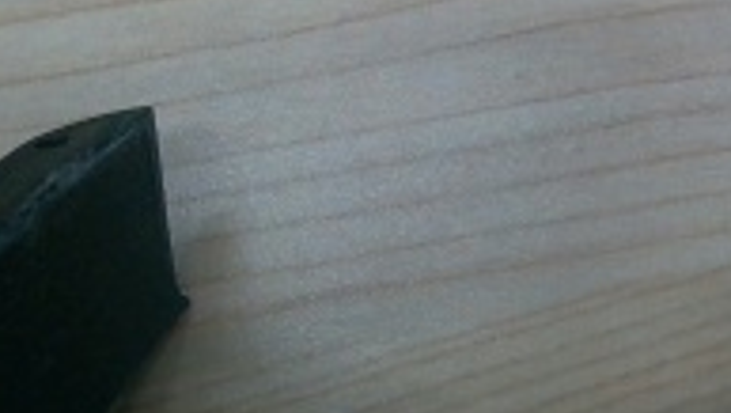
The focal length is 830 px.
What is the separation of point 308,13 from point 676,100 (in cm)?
5.1

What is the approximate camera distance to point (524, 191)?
0.10 meters

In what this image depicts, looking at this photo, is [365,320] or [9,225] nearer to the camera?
[9,225]

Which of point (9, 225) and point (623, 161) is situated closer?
point (9, 225)

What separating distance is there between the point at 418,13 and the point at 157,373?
56 millimetres

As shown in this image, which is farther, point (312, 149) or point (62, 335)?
point (312, 149)

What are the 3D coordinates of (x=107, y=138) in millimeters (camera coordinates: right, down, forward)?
(-23, -7, 79)

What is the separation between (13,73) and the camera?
0.12 metres

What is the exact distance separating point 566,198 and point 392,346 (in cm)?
2.8

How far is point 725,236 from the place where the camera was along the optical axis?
96 mm

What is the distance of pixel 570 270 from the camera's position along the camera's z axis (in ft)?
0.32

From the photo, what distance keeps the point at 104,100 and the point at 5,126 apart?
13 millimetres

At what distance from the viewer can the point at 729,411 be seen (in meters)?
0.09

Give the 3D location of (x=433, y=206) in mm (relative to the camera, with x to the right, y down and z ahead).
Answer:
(9, 0, 103)

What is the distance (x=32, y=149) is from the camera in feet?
0.27

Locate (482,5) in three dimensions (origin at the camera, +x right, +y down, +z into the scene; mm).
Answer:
(16, -28, 111)

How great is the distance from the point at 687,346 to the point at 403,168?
0.04 meters

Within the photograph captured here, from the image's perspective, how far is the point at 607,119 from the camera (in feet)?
0.34

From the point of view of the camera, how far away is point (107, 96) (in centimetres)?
11.3

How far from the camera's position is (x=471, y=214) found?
0.10 meters

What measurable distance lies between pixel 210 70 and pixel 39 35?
2.5cm
